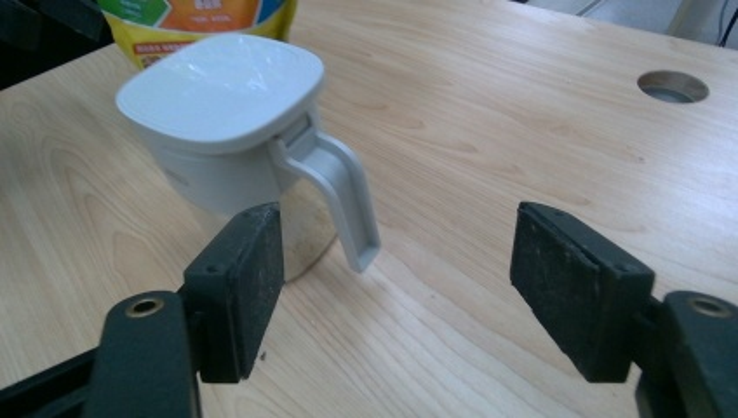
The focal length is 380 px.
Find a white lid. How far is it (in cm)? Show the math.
Position in the image: (216, 98)
Edges: (153, 130), (308, 52)
Span in the image = sqrt((308 - 153)^2 + (130 - 52)^2) = 174 px
Real span ≈ 7.3 cm
Distance = focal length * real span / span in the image = 380 * 7.3 / 174 = 15.9 cm
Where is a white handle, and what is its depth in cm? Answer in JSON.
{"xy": [315, 157], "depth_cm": 16.3}
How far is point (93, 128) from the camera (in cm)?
35.9
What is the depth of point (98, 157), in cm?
32.7
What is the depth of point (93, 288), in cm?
23.9
